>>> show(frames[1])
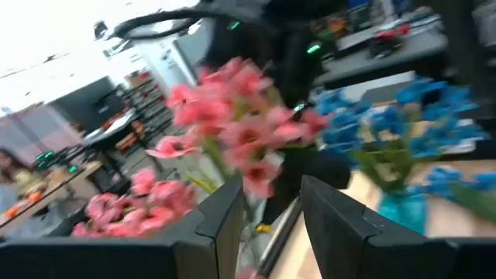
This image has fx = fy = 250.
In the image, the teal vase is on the right.
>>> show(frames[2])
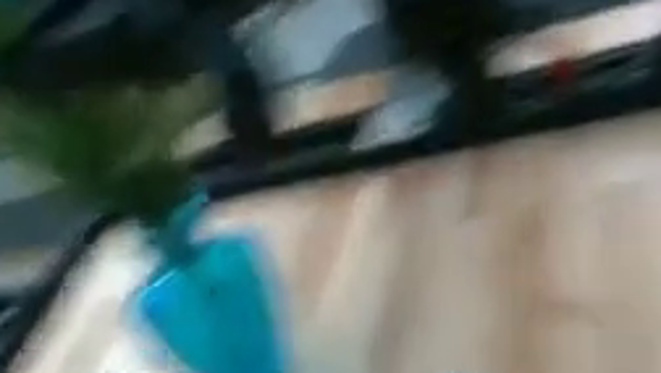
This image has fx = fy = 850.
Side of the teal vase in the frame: left.
